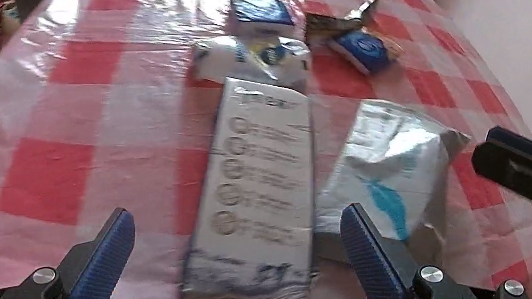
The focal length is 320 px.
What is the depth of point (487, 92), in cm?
31.1
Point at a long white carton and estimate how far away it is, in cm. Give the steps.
Pixel: (260, 198)
Edge pixels: (202, 189), (315, 210)
Span in the image = √((315 - 202)² + (210 - 189)²) = 115 px
Physical span ≈ 5.6 cm
Depth = focal length · physical span / span in the image = 320 · 5.6 / 115 = 15.6 cm
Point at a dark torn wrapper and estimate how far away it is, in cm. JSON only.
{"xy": [340, 20], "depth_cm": 29.5}
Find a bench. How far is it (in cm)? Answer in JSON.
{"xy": [34, 162], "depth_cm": 17.1}
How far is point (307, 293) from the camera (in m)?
0.12
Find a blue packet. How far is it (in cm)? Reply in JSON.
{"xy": [365, 48], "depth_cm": 28.3}
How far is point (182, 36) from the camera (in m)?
0.27
